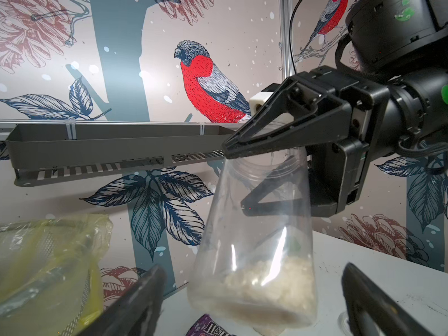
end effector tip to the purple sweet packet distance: 15.6in
